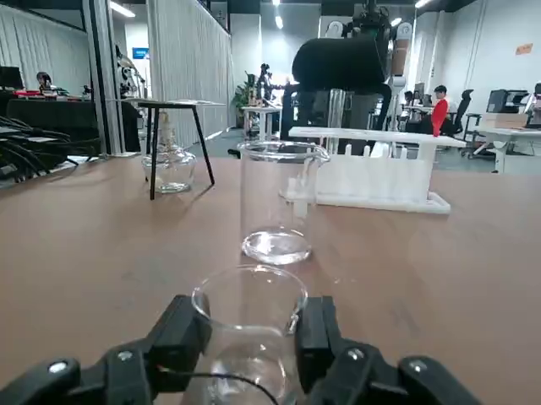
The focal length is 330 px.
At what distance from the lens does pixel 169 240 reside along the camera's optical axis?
331 millimetres

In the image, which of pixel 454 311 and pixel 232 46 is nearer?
pixel 454 311

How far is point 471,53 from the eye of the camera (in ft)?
18.324

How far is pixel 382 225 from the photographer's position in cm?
38.7

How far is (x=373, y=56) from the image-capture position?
1.328 m

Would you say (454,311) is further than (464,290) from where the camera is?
No

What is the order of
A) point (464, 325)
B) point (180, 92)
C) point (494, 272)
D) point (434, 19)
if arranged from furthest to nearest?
point (434, 19)
point (180, 92)
point (494, 272)
point (464, 325)

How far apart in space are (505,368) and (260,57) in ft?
19.538

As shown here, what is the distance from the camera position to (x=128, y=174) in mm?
589

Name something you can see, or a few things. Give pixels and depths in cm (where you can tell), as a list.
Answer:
- glass burner (169,170)
- beaker (251,307)
- graduated cylinder (280,203): 27.5 cm

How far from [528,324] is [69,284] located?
331 mm

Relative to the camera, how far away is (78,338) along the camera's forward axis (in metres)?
0.194

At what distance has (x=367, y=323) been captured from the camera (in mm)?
217

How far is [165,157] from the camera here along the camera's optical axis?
47.2 centimetres

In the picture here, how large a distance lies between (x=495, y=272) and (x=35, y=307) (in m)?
0.366

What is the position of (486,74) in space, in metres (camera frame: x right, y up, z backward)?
(3.597, 2.221, -5.463)

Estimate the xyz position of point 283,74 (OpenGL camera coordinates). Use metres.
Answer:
(0.178, 2.244, -5.559)

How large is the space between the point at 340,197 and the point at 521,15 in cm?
661.5
